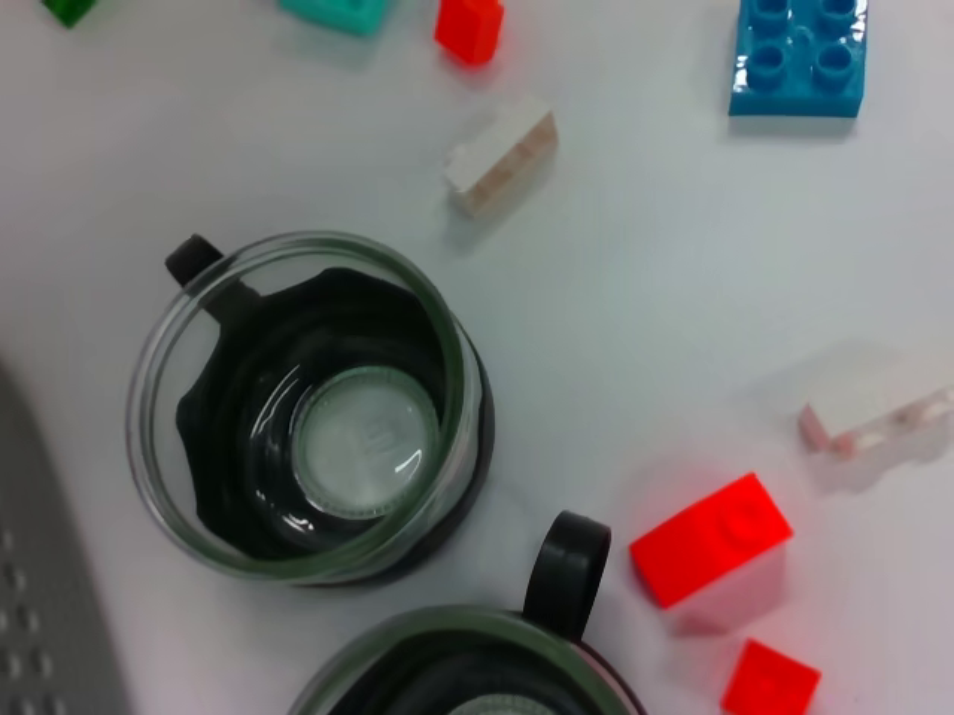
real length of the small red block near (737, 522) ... 3 centimeters
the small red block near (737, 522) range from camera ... 20 centimeters
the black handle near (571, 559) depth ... 17 centimeters
